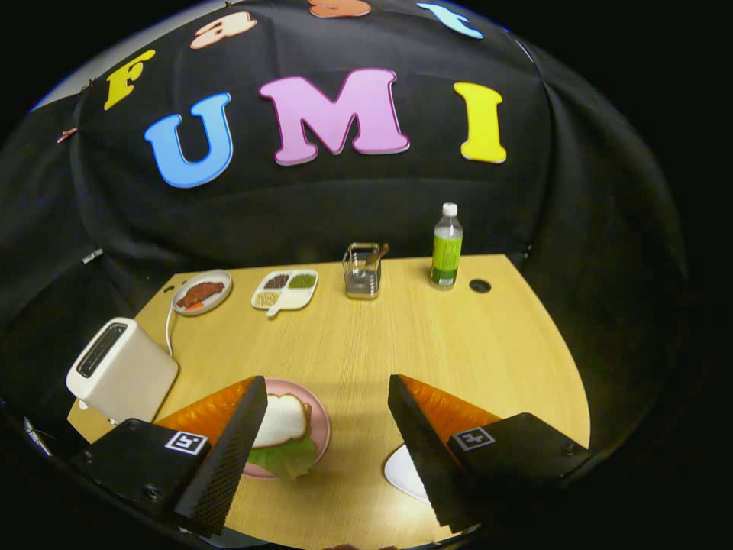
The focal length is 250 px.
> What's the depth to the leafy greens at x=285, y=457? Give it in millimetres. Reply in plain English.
The distance between the camera and the leafy greens at x=285, y=457 comes out to 238 mm.
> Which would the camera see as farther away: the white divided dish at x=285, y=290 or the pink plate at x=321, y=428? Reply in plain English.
Ranking the white divided dish at x=285, y=290 and the pink plate at x=321, y=428 by depth, the farther comes out as the white divided dish.
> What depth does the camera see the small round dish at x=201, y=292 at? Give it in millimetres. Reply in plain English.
The distance between the lens and the small round dish at x=201, y=292 is 601 mm.
